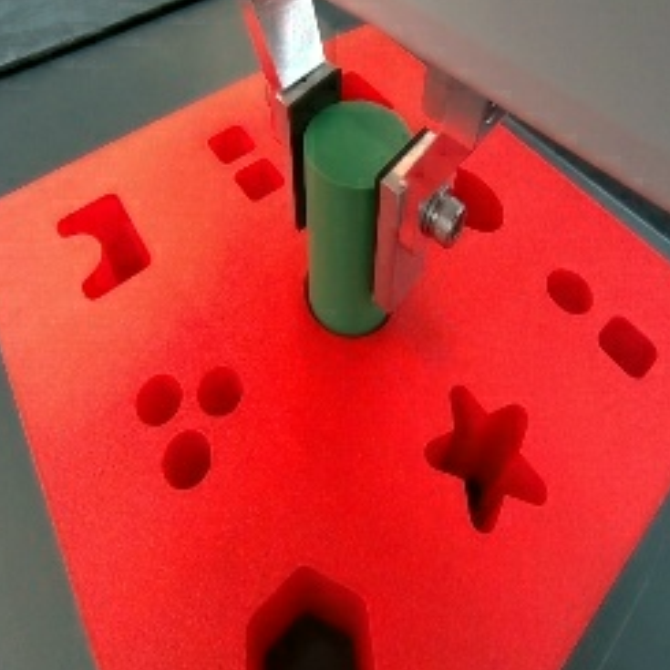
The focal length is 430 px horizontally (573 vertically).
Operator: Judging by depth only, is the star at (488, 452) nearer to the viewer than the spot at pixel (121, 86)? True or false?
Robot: True.
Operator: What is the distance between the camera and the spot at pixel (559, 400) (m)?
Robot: 0.146 m.
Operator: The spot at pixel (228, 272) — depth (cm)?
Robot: 16.6 cm.
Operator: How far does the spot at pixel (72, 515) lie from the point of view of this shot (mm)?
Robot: 121 mm.
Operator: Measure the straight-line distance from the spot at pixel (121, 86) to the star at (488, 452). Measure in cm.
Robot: 29.9 cm.
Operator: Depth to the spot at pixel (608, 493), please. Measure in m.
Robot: 0.132 m.
